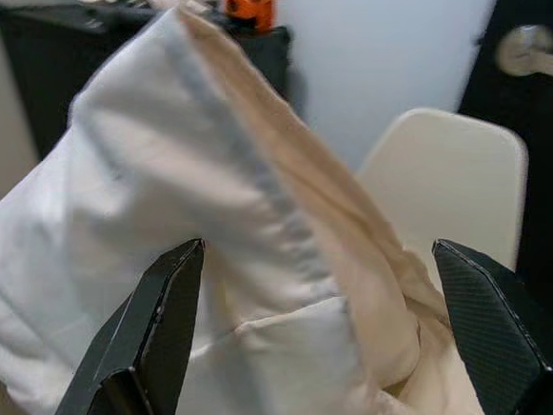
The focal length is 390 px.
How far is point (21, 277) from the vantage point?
0.424 feet

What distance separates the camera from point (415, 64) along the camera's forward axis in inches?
29.91

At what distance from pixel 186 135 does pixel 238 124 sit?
0.046 ft

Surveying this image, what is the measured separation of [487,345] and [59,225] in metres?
0.11

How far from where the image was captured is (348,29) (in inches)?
31.25

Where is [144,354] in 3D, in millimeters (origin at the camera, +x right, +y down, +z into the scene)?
(-24, 27, 71)

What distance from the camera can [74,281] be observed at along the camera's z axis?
0.382 ft

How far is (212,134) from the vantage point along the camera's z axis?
0.10 meters

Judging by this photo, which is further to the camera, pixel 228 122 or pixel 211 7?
pixel 211 7

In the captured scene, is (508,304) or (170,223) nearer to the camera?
(508,304)

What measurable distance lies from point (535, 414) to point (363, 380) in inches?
2.26

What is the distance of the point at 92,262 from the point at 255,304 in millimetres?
48

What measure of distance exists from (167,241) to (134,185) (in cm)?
1.8

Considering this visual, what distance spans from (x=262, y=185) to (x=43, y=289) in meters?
0.08

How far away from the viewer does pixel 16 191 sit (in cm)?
14.2

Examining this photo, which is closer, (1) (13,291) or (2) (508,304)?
(2) (508,304)

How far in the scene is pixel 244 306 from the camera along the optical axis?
4.57 inches

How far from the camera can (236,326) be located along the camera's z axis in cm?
11.9

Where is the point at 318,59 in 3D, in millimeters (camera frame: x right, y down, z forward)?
(93, -328, 847)

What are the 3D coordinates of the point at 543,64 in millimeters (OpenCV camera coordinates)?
(386, -207, 543)

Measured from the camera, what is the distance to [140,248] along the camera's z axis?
109 millimetres

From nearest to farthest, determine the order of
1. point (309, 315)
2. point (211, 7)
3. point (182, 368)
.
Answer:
1. point (182, 368)
2. point (309, 315)
3. point (211, 7)

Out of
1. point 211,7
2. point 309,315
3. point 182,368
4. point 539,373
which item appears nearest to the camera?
point 539,373
